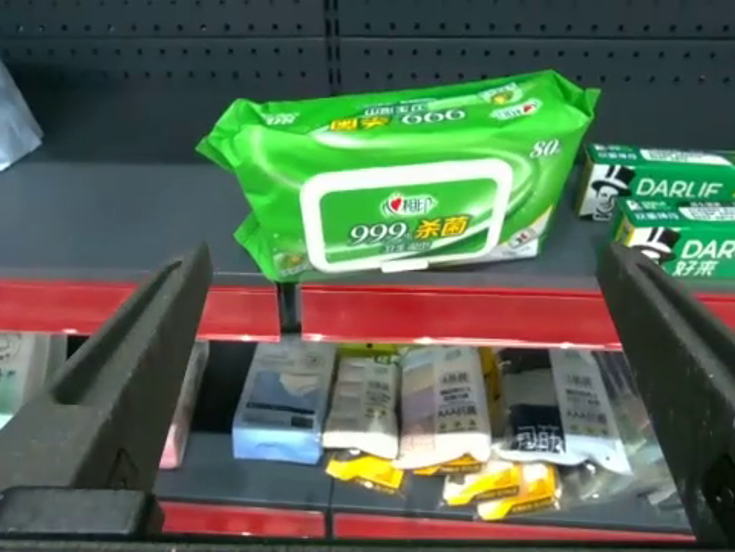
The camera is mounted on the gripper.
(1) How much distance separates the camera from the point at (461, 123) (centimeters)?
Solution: 28.0 centimeters
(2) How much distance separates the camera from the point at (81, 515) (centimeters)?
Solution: 6.0 centimeters
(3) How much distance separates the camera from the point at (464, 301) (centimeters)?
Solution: 34.7 centimeters
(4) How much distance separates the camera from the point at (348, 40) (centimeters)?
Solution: 51.7 centimeters
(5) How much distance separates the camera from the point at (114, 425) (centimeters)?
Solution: 7.9 centimeters
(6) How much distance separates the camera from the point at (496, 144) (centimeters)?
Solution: 27.7 centimeters
